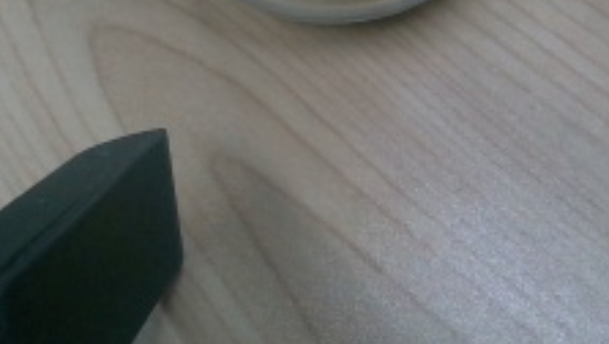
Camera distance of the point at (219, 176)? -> 11.1 cm
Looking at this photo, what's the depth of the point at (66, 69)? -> 12.5 cm
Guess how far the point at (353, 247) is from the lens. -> 10.3 cm
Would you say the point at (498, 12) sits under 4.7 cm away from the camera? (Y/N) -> N
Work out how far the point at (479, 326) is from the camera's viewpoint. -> 9.5 cm
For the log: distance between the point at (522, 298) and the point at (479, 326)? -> 0.8 cm
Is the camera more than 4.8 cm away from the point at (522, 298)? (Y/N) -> Y
